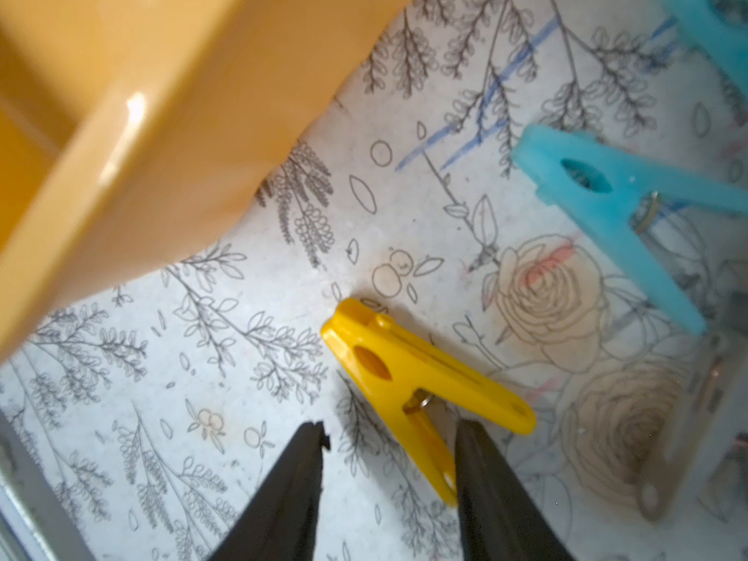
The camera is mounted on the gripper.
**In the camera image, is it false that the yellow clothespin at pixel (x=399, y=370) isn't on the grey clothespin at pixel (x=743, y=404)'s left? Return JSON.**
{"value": "yes"}

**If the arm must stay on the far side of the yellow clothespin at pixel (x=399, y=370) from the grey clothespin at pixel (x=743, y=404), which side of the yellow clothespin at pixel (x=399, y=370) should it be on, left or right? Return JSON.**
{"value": "left"}

